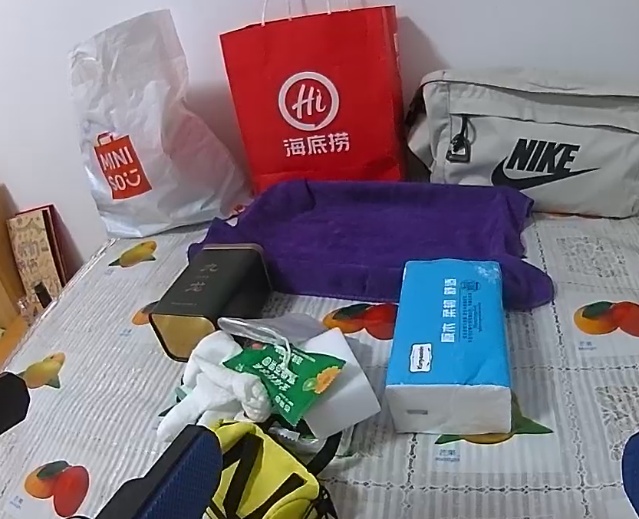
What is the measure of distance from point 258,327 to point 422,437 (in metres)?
0.155

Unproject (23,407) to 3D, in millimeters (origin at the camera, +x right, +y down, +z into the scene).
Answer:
(-117, 52, 149)

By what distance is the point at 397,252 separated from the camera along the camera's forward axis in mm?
545

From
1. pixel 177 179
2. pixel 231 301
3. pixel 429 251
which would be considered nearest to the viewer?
pixel 231 301

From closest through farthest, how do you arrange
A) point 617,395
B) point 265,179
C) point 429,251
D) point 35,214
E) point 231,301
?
1. point 617,395
2. point 231,301
3. point 429,251
4. point 265,179
5. point 35,214

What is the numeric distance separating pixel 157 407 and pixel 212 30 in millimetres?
593

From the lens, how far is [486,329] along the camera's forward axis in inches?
13.05

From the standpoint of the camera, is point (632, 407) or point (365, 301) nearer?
point (632, 407)

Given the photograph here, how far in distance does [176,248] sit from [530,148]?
1.658 feet

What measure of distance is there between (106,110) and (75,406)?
38.8 centimetres

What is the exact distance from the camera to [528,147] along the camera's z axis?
0.544 metres

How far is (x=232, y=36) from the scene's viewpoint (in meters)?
0.599

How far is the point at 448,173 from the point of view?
2.000 feet

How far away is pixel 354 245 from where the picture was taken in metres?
0.574

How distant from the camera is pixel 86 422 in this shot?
0.408 metres

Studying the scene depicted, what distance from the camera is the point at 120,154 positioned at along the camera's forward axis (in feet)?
2.039

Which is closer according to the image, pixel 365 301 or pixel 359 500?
pixel 359 500

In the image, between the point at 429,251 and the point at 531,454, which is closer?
the point at 531,454

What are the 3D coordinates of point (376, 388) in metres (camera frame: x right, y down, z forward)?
(0.046, 0.108, 0.383)

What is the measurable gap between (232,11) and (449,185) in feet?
1.490

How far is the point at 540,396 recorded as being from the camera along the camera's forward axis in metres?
0.334

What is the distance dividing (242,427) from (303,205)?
41.1 cm

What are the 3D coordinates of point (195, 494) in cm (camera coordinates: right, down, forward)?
(-3.0, 5.2, 9.6)
